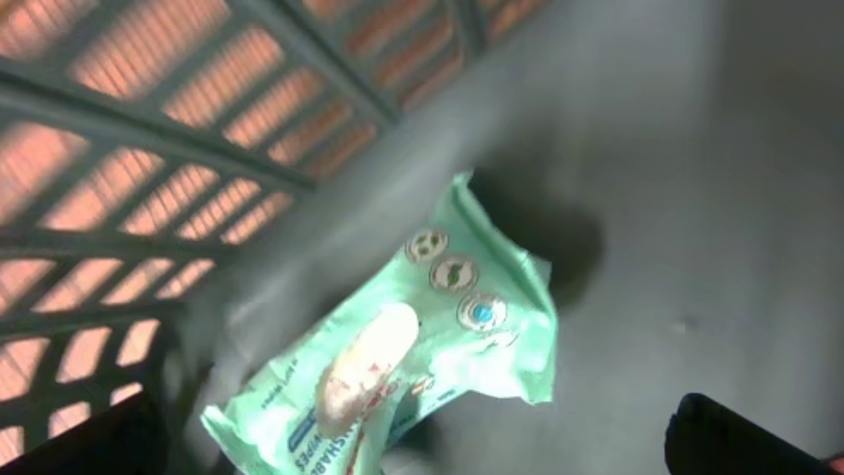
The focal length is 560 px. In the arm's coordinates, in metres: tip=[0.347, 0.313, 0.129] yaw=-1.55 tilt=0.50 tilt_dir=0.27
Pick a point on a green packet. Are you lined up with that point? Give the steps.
Green packet: at (439, 332)
Where the gripper would land: (444, 348)
Error right in the image ≈ -0.001 m
Error up in the image ≈ 0.005 m
Image right, in the arm's axes = (cos(yaw), sin(yaw)) = (cos(-1.55), sin(-1.55)) = (0.021, -1.000)
Image up, in the arm's axes = (-sin(yaw), cos(yaw)) = (1.000, 0.021)
Move = error right * image right + error up * image up = -0.001 * (0.021, -1.000) + 0.005 * (1.000, 0.021) = (0.005, 0.001) m
New position = tip + move = (0.347, 0.313) + (0.005, 0.001) = (0.352, 0.314) m
Length of the move = sqrt(0.005^2 + 0.001^2) = 0.005 m
Lined up (within 0.02 m)? 0.005 < 0.02, so yes
